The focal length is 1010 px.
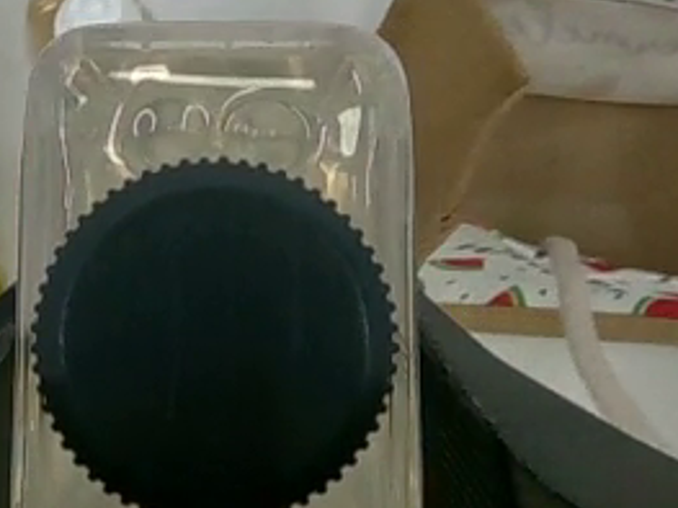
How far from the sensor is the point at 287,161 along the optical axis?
11.7 cm

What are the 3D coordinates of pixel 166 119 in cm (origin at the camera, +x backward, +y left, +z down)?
(-11.6, 2.0, -1.6)

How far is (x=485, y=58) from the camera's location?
381mm

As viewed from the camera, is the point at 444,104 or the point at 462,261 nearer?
the point at 444,104

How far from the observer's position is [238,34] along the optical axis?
12.0cm

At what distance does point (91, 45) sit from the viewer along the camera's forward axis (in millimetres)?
118

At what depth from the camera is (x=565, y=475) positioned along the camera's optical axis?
8.3cm

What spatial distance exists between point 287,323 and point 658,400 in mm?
456

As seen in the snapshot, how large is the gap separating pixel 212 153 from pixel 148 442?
0.04m

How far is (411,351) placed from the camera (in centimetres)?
12.0

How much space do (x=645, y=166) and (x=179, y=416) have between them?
0.48m

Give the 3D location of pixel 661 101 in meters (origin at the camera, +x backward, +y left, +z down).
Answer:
(-0.525, -0.160, -0.077)

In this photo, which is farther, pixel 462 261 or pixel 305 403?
pixel 462 261

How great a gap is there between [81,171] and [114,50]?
1.6cm

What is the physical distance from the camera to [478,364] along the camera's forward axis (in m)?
0.11

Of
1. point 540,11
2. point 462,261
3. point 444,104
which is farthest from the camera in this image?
point 462,261

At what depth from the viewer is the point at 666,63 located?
469mm

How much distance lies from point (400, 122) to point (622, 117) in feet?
1.47

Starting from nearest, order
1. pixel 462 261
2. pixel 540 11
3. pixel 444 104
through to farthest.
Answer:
pixel 444 104 → pixel 540 11 → pixel 462 261

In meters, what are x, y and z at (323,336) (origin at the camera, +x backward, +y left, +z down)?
(-0.100, 0.002, 0.008)

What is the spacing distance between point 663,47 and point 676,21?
24 mm

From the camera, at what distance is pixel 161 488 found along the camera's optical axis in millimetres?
99
